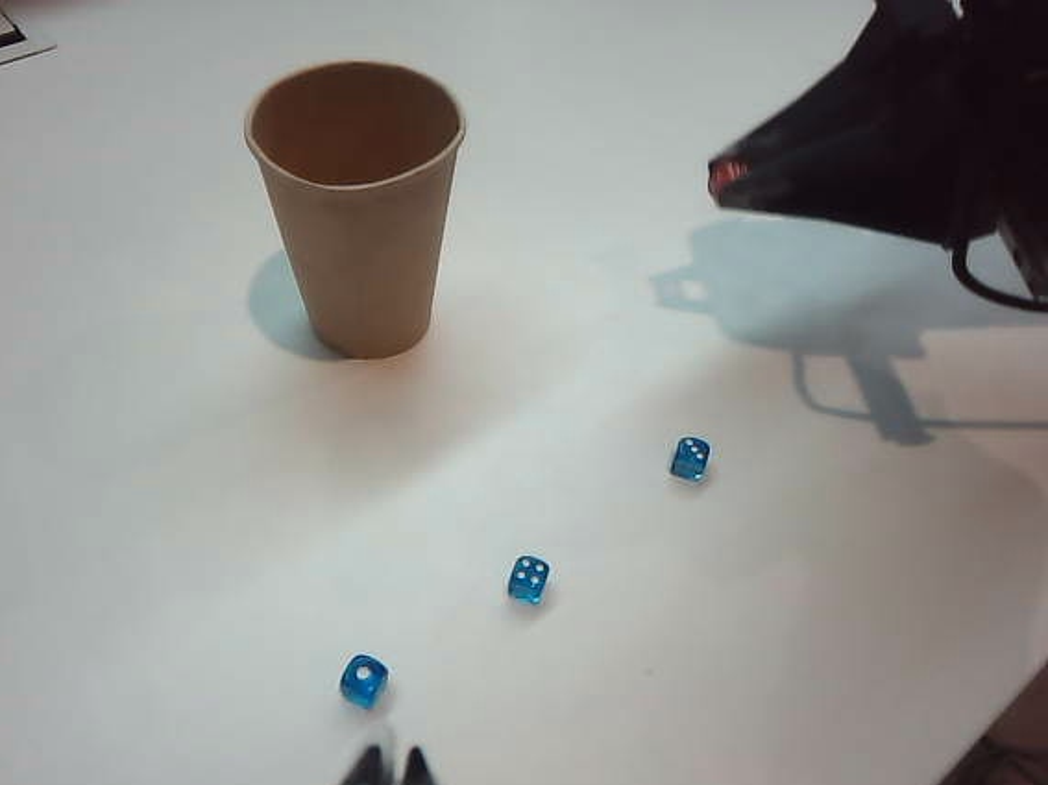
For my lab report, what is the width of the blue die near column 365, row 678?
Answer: 1.4 cm
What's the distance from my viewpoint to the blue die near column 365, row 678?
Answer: 25.5 cm
